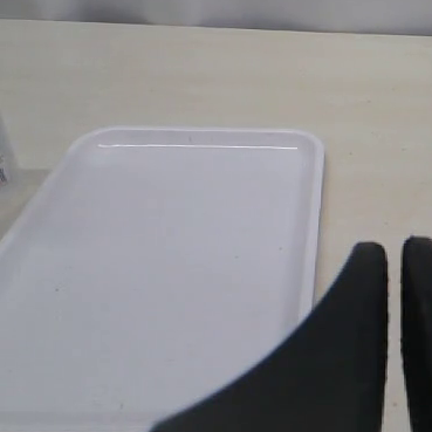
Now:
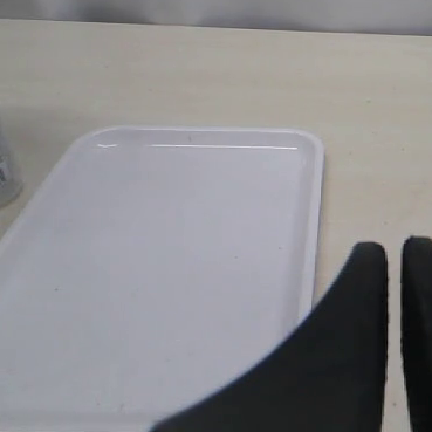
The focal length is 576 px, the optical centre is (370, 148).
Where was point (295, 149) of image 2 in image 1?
[295, 149]
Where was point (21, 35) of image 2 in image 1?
[20, 36]
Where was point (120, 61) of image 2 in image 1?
[119, 61]
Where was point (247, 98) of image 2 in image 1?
[247, 99]
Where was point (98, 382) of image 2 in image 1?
[98, 383]
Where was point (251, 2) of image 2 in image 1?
[250, 3]
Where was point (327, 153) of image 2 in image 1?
[327, 154]
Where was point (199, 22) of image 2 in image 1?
[199, 23]
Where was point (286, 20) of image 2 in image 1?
[286, 20]
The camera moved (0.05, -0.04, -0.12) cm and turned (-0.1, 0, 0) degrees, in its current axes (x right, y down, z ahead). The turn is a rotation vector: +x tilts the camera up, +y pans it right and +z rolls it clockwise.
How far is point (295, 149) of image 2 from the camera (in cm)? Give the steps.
In image 1: (295, 149)
Lens distortion: small
With the camera's turn undone = (295, 149) rotated by (0.1, 0, 0) degrees = (295, 148)
Shift in y = 148 − 149 = -1 px, too small to triangulate
Estimated depth ≈ 44.1 cm
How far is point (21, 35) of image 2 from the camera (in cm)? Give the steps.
In image 1: (20, 36)
Lens distortion: too large to triangulate
Estimated depth ≈ 60.4 cm
